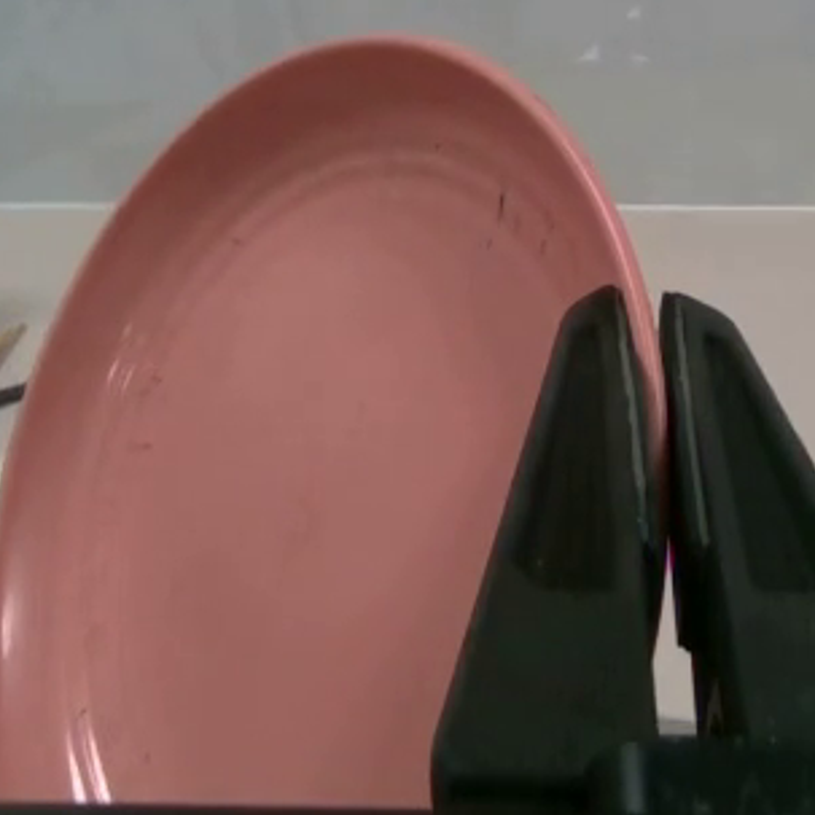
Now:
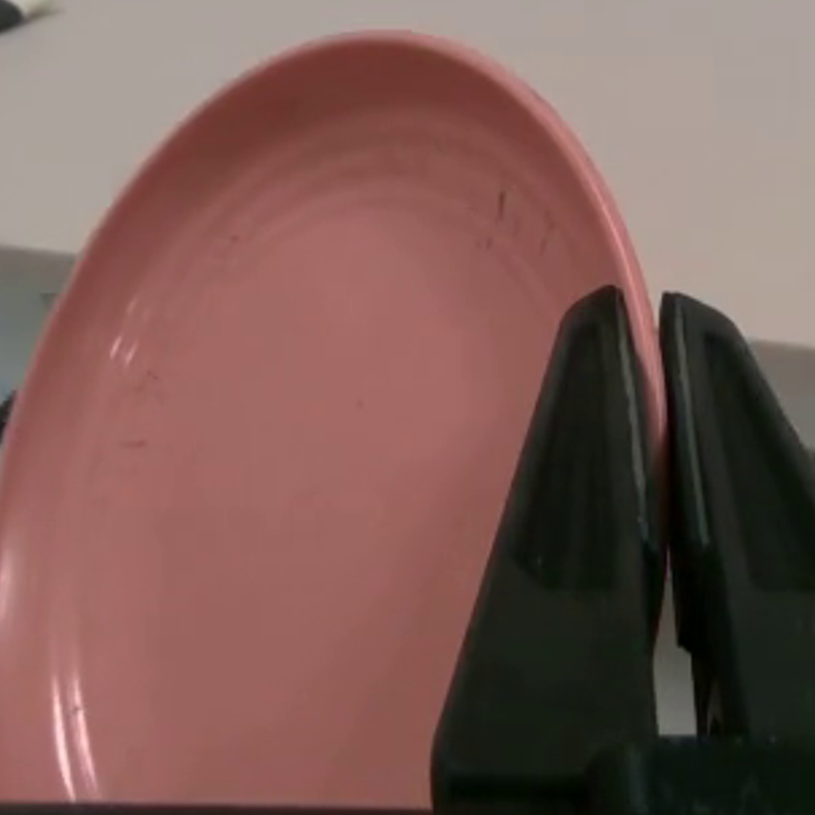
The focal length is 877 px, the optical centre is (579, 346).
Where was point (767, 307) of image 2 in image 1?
hidden
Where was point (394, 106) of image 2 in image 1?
moved
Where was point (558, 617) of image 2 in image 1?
on the gripper
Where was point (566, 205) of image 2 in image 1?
on the gripper
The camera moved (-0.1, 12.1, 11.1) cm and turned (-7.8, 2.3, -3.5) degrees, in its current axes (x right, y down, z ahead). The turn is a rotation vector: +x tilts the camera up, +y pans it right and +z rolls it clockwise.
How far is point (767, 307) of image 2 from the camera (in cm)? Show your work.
Match in image 1: hidden, so can't triangulate
Depth by eye: about 33.0 cm
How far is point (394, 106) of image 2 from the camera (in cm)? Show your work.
Match in image 1: it moved, so can't triangulate
Depth by eye: about 16.2 cm
